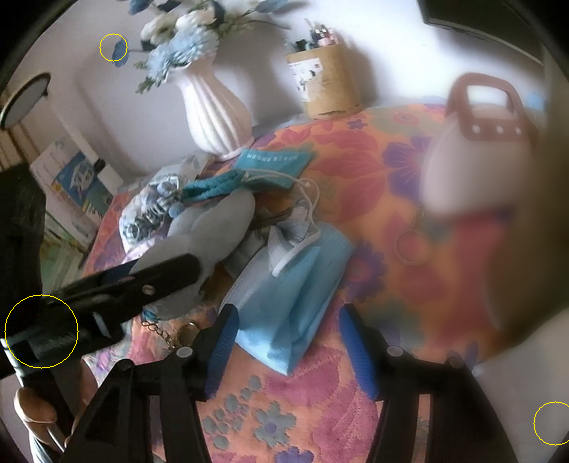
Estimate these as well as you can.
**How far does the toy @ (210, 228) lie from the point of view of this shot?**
Its depth is about 0.144m.

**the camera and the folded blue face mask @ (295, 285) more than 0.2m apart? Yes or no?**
no

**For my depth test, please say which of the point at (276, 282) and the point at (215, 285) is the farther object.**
The farther one is the point at (215, 285).

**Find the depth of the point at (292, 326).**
Roughly 0.115m.

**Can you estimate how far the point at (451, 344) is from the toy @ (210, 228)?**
Straight line: 0.168m.

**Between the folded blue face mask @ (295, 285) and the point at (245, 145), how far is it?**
Around 0.267m, point to point.

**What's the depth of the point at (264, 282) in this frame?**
I'd estimate 0.125m.

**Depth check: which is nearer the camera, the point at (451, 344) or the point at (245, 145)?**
The point at (451, 344) is nearer.

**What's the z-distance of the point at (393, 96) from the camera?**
I'd estimate 0.296m.

